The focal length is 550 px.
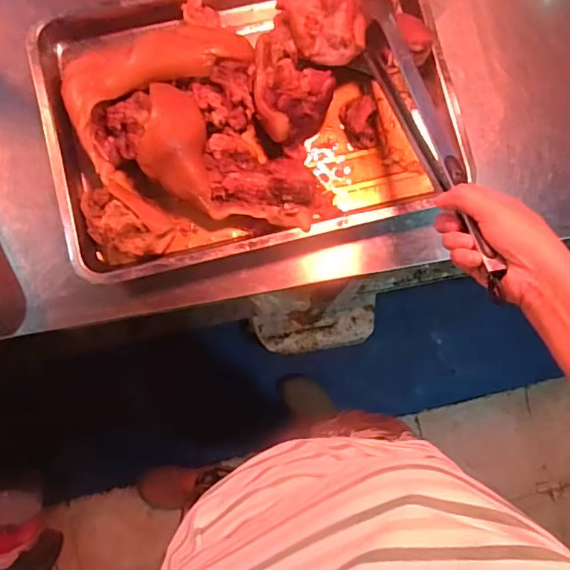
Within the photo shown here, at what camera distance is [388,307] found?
1393 millimetres

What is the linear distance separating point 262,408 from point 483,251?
3.603 ft

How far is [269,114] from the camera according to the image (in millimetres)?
636

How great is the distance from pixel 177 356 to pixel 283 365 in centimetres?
27.7

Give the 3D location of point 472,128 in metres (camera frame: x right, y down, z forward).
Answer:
(0.244, -0.203, 0.702)

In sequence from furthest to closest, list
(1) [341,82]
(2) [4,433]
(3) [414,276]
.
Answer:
(2) [4,433]
(3) [414,276]
(1) [341,82]

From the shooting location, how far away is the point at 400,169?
0.688 m

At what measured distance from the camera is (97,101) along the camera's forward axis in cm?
61.3

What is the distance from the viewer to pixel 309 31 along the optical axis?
61.8 cm

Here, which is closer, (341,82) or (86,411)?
(341,82)

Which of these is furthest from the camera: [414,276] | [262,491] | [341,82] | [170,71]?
[414,276]

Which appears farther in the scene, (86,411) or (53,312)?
(86,411)

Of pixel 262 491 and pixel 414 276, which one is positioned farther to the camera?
pixel 414 276

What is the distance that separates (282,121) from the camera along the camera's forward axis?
63.1 cm

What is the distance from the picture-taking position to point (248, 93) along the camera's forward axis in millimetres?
650

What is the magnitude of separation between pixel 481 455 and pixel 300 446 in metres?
1.102

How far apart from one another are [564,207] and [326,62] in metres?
0.359

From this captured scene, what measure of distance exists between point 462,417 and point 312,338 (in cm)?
46.5

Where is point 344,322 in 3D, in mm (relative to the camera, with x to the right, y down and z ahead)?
(145, 92, 1343)

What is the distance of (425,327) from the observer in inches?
56.32

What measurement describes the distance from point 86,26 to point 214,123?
0.776ft

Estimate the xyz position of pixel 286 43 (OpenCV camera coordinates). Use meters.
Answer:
(0.002, -0.286, 0.642)

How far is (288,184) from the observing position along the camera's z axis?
24.25 inches
